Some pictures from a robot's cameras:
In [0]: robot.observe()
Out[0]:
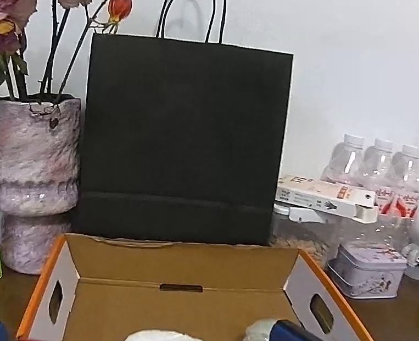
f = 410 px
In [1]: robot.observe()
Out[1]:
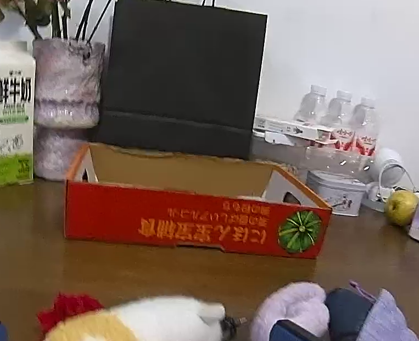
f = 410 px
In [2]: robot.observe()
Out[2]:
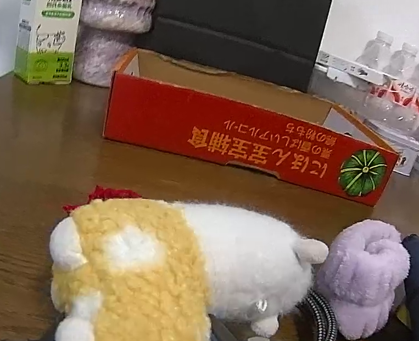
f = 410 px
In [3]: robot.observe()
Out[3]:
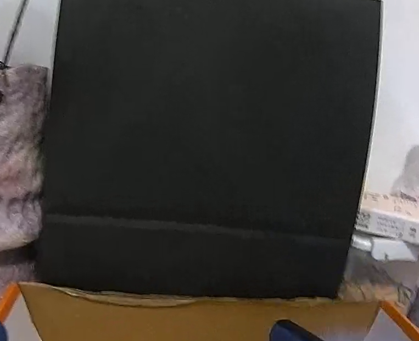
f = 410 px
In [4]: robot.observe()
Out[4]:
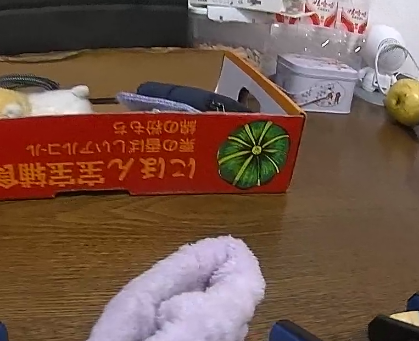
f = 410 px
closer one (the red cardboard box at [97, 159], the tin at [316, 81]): The red cardboard box.
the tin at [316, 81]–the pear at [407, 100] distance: 13.7 cm.
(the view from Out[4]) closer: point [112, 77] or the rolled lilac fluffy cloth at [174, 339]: The rolled lilac fluffy cloth at [174, 339].
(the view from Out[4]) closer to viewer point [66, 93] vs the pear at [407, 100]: Point [66, 93].
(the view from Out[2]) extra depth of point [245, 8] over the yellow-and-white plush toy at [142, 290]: 46.3 cm.
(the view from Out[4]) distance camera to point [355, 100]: 62.6 cm.
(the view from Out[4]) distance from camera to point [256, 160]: 31.8 cm.
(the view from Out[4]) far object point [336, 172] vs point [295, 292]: Point [336, 172].
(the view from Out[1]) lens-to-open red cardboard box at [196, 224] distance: 47.0 cm.
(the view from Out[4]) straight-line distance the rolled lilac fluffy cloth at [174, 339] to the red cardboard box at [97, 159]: 17.9 cm.
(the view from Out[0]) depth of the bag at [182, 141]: 50.3 cm.
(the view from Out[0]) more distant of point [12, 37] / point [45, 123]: Point [45, 123].
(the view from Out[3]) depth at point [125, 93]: 28.7 cm.
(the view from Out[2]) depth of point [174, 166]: 39.3 cm.
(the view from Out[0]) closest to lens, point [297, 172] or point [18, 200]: Point [18, 200].
